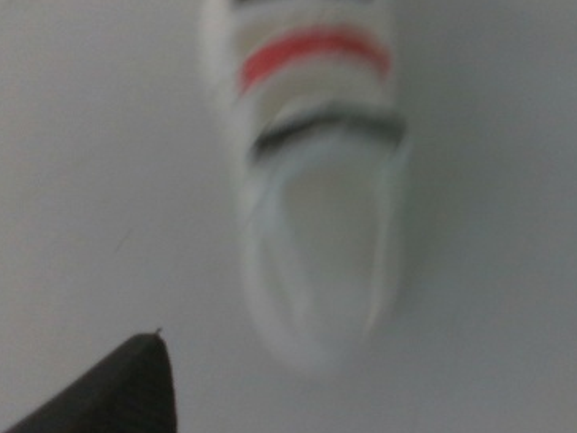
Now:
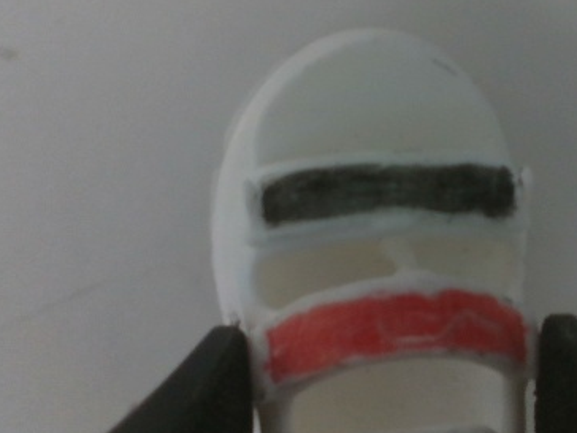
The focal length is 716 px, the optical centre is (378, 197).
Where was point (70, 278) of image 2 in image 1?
[97, 157]
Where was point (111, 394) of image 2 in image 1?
[134, 240]
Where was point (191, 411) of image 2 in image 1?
on the gripper
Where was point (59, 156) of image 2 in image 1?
[83, 71]
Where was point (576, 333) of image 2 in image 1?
on the gripper
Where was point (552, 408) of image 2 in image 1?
on the gripper
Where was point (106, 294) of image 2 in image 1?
[124, 167]
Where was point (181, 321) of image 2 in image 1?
[179, 183]
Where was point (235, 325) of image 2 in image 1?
on the gripper
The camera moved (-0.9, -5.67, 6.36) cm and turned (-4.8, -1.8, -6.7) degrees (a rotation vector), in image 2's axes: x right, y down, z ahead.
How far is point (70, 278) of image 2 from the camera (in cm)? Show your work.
Same point in image 1: (97, 157)
Lens distortion: small
Corrected for the turn = (97, 157) rotated by (4.8, 1.8, 6.7) degrees = (130, 66)
Shift in y = 66 - 278 = -212 px
Pixels from centre = 66 - 197 = -131 px
Depth = (focal length * move down - pixels from centre * move ahead) / shift = (716 * (-5.67) - (-131) * 6.36) / (-212) = (-4059.72 - (-833.16)) / (-212) = -3226.56 / (-212) = 15.2 cm
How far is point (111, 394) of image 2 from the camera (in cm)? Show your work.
Same point in image 1: (134, 240)
Lens distortion: small
Corrected for the turn = (134, 240) rotated by (4.8, 1.8, 6.7) degrees = (159, 153)
Shift in y = 153 - 394 = -241 px
Pixels from centre = 153 - 197 = -44 px
Depth = (focal length * move down - pixels from centre * move ahead) / shift = (716 * (-5.67) - (-44) * 6.36) / (-241) = (-4059.72 - (-279.84)) / (-241) = -3779.88 / (-241) = 15.7 cm
